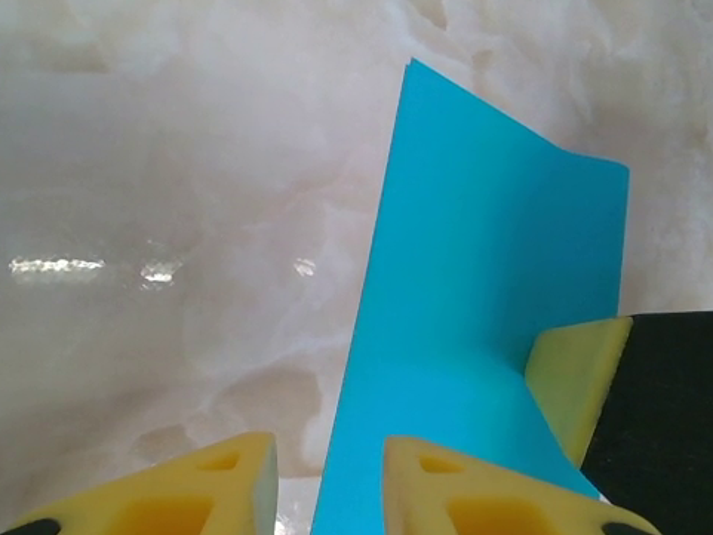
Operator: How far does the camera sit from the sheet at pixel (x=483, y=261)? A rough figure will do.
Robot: about 16 cm
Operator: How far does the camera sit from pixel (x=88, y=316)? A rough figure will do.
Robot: about 10 cm
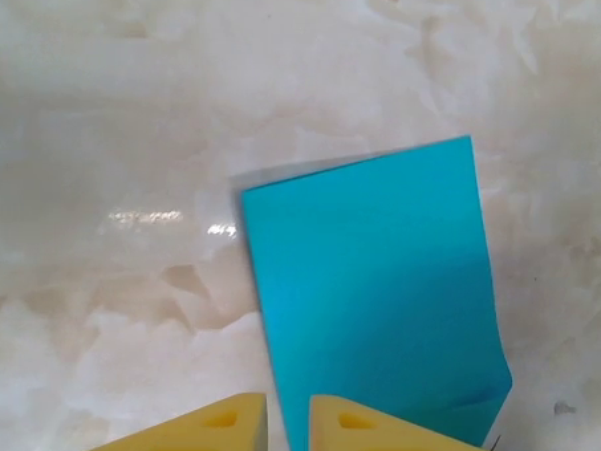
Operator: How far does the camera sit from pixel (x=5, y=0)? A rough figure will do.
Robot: about 12 cm
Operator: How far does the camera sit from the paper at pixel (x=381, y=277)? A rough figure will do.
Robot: about 18 cm
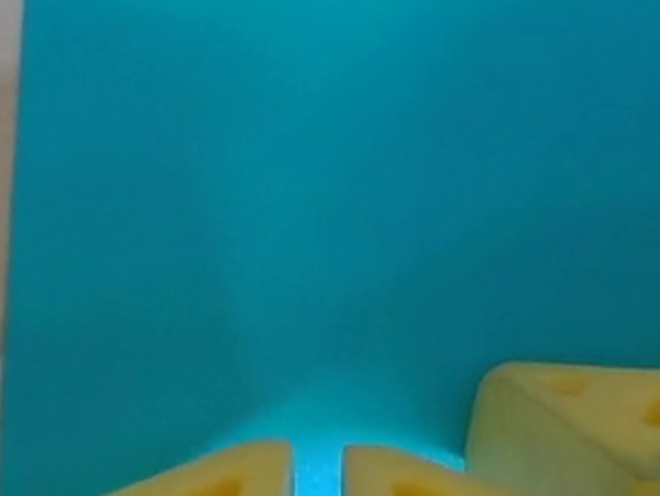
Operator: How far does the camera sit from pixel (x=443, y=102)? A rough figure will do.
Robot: about 11 cm
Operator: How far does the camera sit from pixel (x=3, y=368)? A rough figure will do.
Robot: about 9 cm
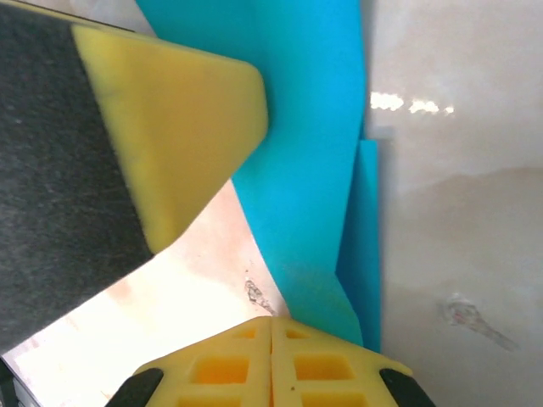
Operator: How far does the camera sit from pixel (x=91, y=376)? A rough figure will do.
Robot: about 18 cm
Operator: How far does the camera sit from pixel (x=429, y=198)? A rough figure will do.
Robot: about 6 cm
